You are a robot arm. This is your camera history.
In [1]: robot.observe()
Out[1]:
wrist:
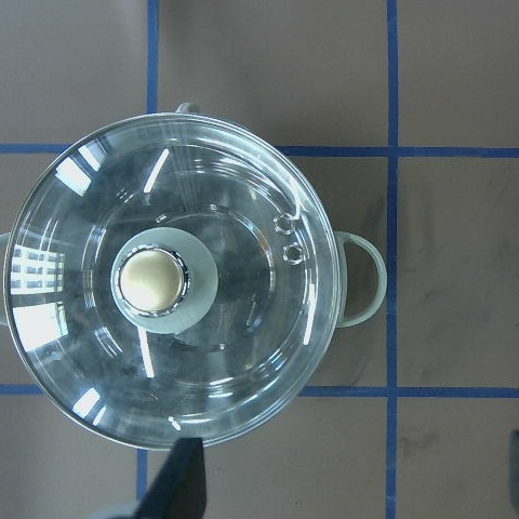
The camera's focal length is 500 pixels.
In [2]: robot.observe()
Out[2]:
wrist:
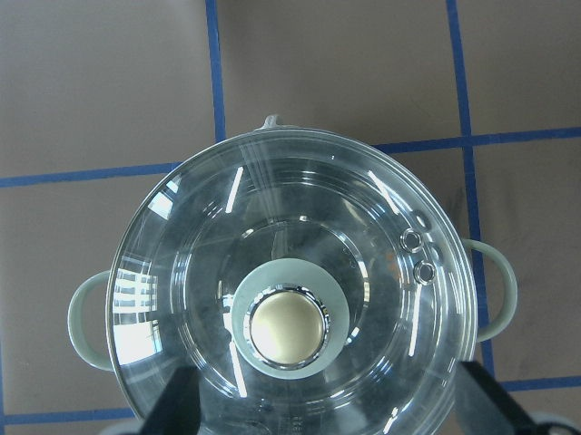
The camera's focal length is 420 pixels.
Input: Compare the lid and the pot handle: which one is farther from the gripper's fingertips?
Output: pot handle
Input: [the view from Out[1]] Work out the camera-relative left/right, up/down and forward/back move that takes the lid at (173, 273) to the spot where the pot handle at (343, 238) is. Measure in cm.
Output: 10.8 right, 2.5 up, 9.6 forward
